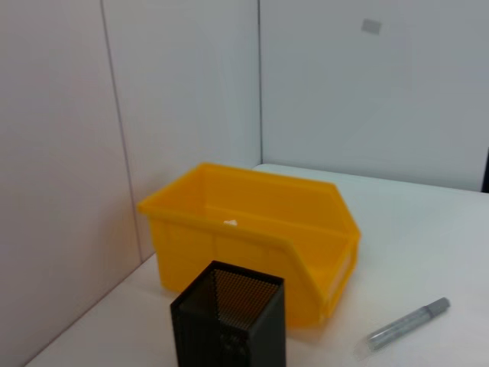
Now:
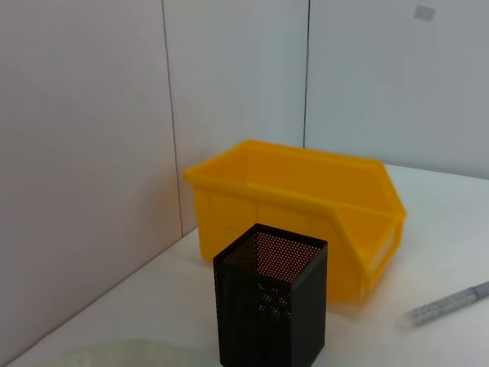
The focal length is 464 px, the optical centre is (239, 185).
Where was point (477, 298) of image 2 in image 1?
[431, 316]
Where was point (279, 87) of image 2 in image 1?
[234, 102]
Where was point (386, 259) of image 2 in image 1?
[343, 282]
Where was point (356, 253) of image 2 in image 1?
[313, 283]
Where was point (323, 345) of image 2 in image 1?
out of view
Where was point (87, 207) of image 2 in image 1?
[37, 249]
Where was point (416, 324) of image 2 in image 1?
[374, 348]
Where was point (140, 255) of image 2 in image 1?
[97, 289]
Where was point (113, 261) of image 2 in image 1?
[68, 299]
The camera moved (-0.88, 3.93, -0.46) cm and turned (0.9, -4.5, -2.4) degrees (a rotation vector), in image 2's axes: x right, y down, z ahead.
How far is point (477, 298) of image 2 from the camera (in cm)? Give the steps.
In image 1: (431, 316)
Lens distortion: small
Without the rotation = (431, 316) rotated by (-0.9, 4.5, 2.4) degrees = (470, 338)
Disparity in y = 338 - 298 = 40 px
Pixels from centre = 338 - 185 = 153 px
Depth = (focal length * move down - pixels from centre * move ahead) / disparity = (464 * 3.93 - 153 * (-0.46)) / 40 = (1823.52 - (-70.38)) / 40 = 1893.9 / 40 = 47.3 cm
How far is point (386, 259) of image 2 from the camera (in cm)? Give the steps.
In image 1: (343, 282)
Lens distortion: small
Without the rotation = (343, 282) rotated by (-0.9, 4.5, 2.4) degrees = (378, 297)
Disparity in y = 297 - 259 = 38 px
Pixels from centre = 297 - 185 = 112 px
Depth = (focal length * move down - pixels from centre * move ahead) / disparity = (464 * 3.93 - 112 * (-0.46)) / 38 = (1823.52 - (-51.52)) / 38 = 1875.04 / 38 = 49.3 cm
